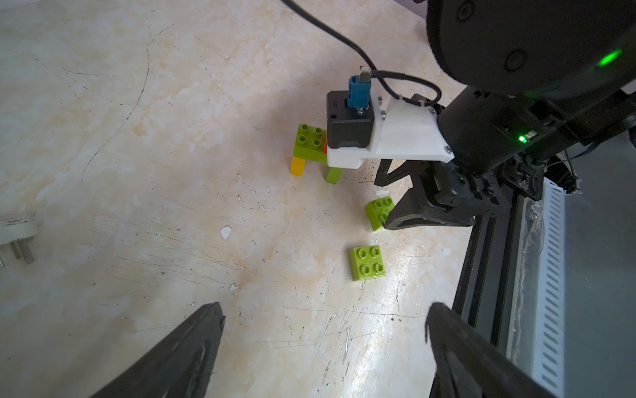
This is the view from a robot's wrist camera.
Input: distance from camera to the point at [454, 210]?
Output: 17.4 cm.
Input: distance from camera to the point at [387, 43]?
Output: 47.7 cm.
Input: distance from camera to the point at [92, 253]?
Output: 21.1 cm.
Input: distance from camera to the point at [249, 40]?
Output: 39.0 cm.
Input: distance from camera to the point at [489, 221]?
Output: 32.4 cm.
